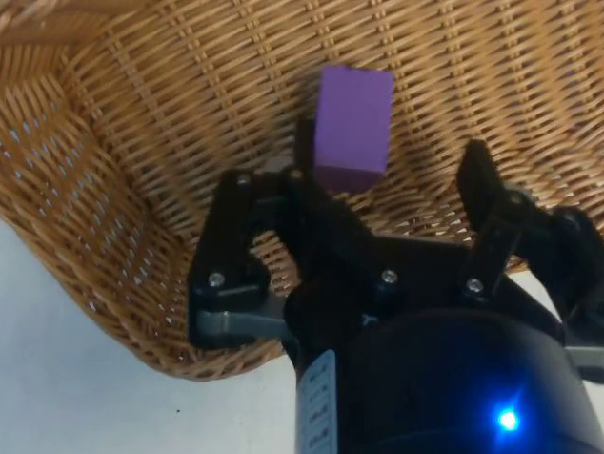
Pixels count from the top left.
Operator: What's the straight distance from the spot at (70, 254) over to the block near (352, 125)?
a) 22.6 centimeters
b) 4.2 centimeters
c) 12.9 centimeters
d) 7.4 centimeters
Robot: c)
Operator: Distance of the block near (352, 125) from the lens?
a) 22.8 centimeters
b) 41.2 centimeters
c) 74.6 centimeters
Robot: a)
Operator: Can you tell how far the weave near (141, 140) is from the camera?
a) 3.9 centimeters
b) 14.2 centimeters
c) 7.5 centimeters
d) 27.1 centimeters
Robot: d)
